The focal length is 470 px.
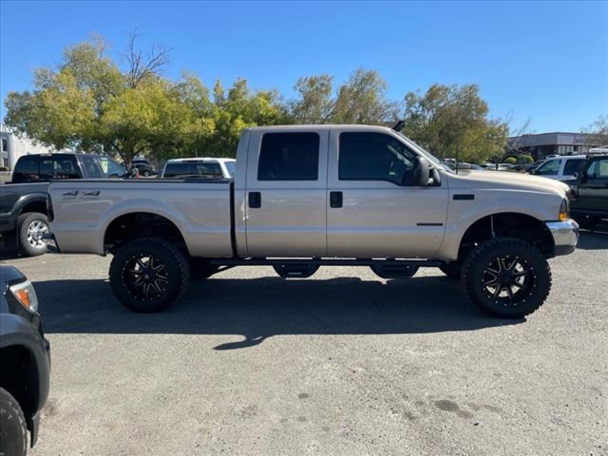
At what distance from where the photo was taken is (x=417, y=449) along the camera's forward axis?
9.37ft

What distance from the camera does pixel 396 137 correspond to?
17.3 ft

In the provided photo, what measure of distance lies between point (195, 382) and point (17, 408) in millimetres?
1598

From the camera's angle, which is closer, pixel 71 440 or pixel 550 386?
pixel 71 440

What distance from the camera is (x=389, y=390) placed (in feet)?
11.8

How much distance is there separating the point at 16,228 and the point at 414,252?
25.0 ft

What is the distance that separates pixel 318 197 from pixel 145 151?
2815cm

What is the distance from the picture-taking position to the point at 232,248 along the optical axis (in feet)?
18.0

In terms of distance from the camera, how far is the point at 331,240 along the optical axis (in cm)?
531

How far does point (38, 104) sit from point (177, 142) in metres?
8.03

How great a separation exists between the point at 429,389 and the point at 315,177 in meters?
2.61

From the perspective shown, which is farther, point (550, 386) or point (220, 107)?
point (220, 107)

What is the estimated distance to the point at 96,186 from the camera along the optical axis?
5.48 metres

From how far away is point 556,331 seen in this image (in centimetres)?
486

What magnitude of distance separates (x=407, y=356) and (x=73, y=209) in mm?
4107

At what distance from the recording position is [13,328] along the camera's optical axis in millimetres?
2355

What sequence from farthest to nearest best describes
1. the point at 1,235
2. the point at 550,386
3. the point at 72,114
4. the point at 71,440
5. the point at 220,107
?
the point at 220,107
the point at 72,114
the point at 1,235
the point at 550,386
the point at 71,440

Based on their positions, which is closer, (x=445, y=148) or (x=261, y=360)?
(x=261, y=360)

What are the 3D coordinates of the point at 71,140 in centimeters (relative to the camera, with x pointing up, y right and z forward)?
(534, -1425, 2858)

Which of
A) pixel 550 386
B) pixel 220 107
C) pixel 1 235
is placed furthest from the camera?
pixel 220 107

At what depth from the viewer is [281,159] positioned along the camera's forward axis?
17.7 ft

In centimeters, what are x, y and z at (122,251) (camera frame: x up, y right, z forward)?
(-27, -212, 545)

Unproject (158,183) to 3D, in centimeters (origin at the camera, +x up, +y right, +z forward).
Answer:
(53, -170, 546)
